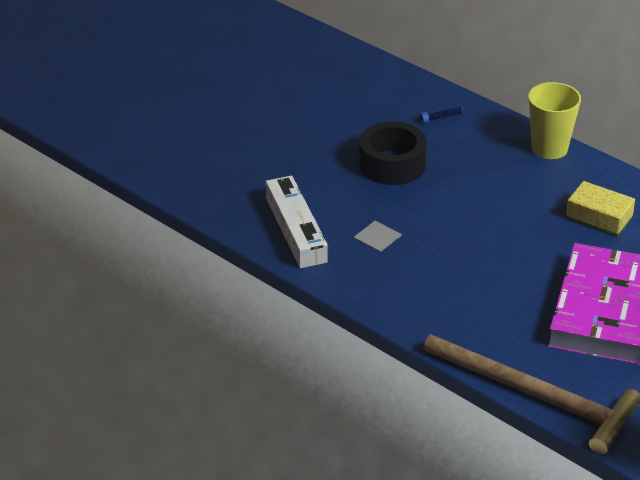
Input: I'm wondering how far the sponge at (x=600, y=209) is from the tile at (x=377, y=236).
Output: ~0.34 m
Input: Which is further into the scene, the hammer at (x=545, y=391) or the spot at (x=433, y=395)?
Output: The spot at (x=433, y=395)
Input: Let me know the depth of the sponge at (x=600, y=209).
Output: ~2.57 m
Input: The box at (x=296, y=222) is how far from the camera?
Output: ~2.56 m
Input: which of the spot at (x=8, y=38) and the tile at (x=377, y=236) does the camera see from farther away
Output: The spot at (x=8, y=38)
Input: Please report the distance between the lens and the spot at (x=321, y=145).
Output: ~2.77 m
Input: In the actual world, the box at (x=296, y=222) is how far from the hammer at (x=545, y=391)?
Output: ~0.49 m
